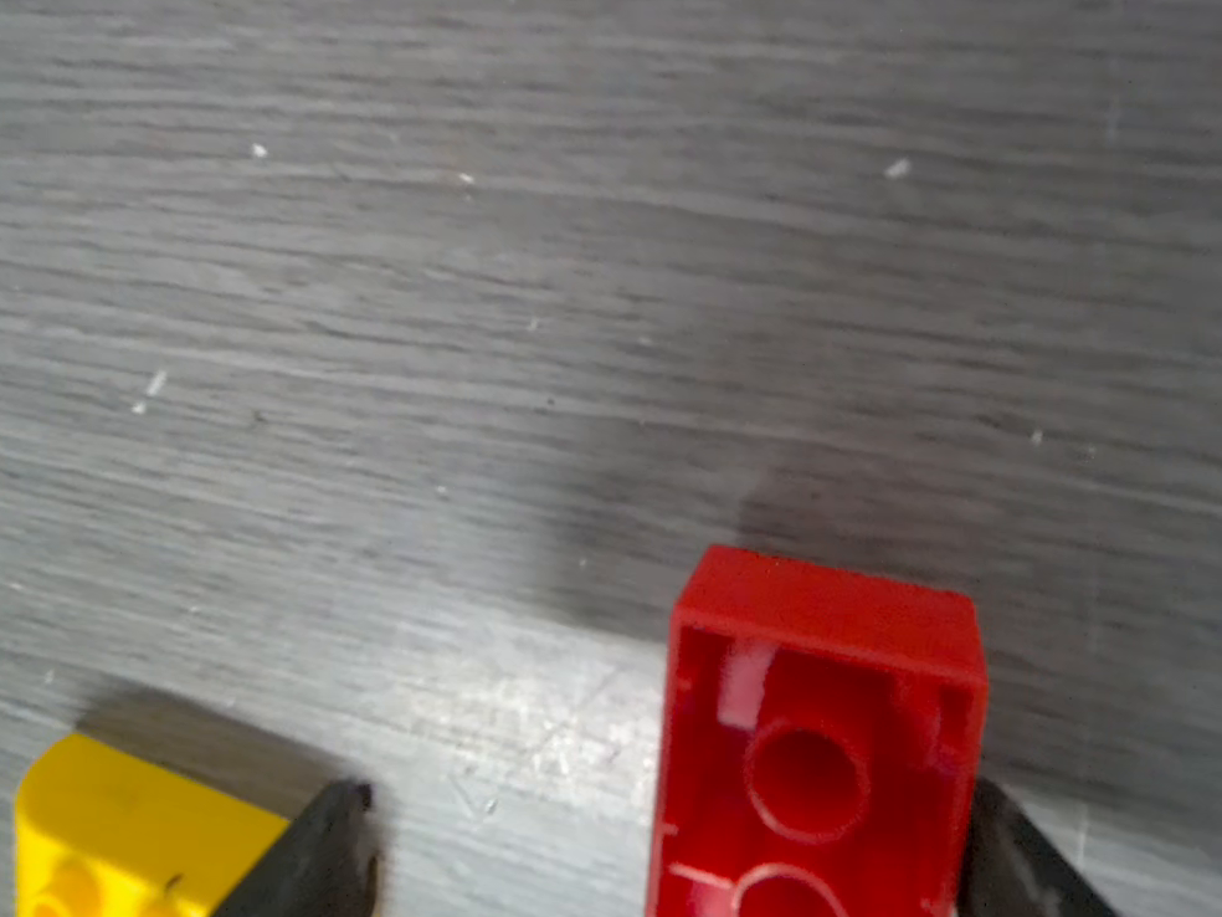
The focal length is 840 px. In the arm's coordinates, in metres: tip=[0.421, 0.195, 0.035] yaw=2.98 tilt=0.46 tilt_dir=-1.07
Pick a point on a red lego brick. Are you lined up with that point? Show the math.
Red lego brick: pixel (827, 670)
Going straight down, the gripper lands at: (677, 820)
Offset right in the picture ≈ 0.016 m
Offset up in the picture ≈ 0.017 m
Picture right, in the arm's axes = (cos(yaw), sin(yaw)) = (cos(2.98), sin(2.98)) = (-0.987, 0.161)
Picture up, in the arm's axes = (-sin(yaw), cos(yaw)) = (-0.161, -0.987)
Move = offset right · picture right + offset up · picture up = 0.016 · (-0.987, 0.161) + 0.017 · (-0.161, -0.987) = (-0.019, -0.014) m
Goal = tip + move = (0.421, 0.195) + (-0.019, -0.014) = (0.402, 0.181) m
Length of the move = √((-0.019)² + (-0.014)²) = 0.024 m
Lined up (within 0.02 m)? 0.024 ≥ 0.02, so no
